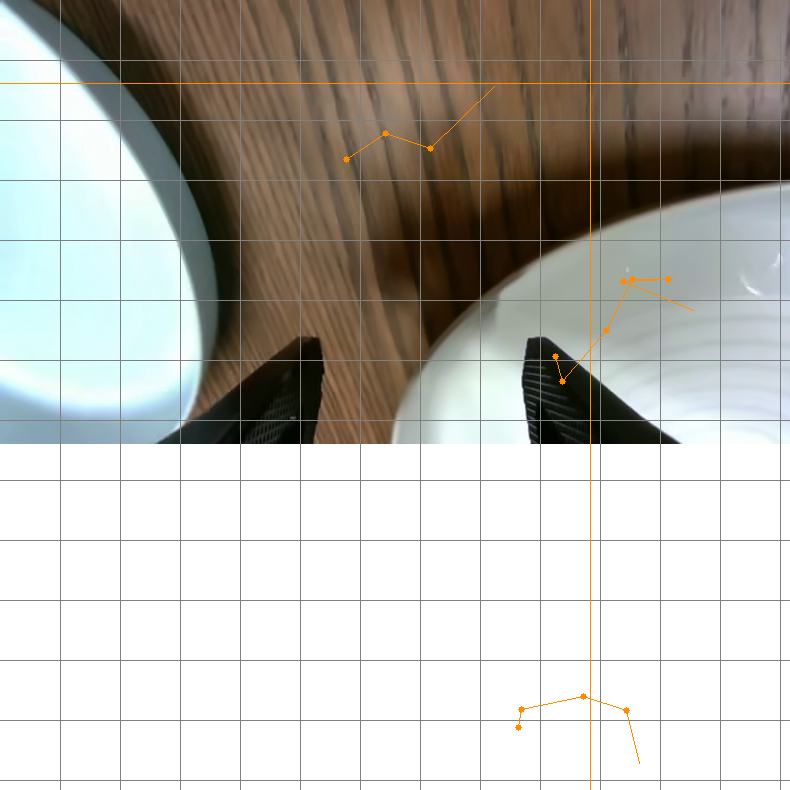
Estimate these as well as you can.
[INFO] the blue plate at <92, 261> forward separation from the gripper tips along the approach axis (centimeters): 5.0
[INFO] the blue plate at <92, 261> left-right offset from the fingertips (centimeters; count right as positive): -11.0
